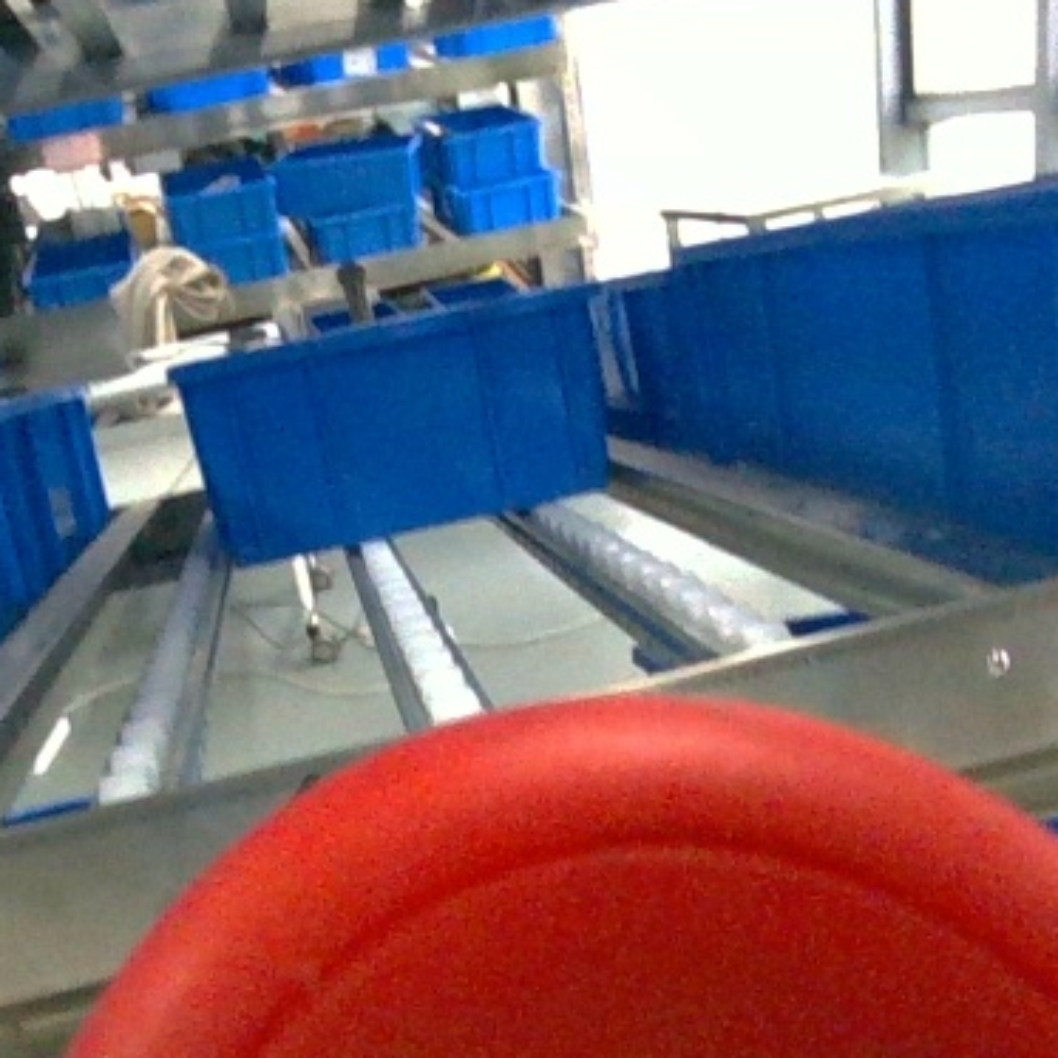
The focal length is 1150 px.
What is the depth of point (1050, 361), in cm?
50.3
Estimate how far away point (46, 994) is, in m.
0.432
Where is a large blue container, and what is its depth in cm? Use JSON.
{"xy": [432, 418], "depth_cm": 91.7}
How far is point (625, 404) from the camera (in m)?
1.108
